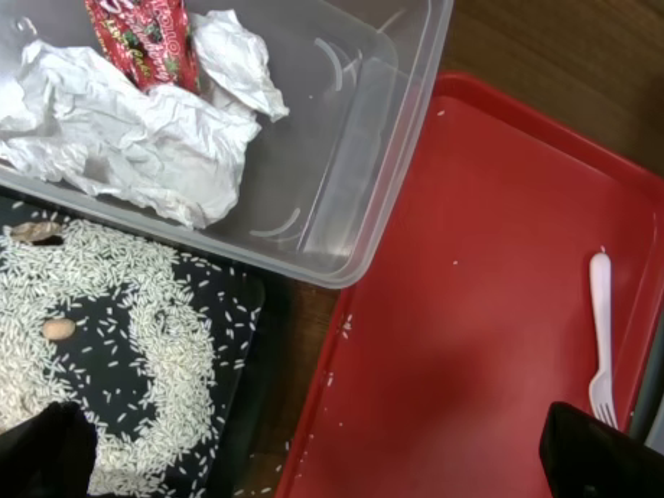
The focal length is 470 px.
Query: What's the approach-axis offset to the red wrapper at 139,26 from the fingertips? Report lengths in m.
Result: Approx. 0.231 m.
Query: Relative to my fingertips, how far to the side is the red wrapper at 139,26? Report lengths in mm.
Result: Looks like 104 mm to the left.
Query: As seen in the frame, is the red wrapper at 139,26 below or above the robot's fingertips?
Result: In the frame, the red wrapper at 139,26 is above the robot's fingertips.
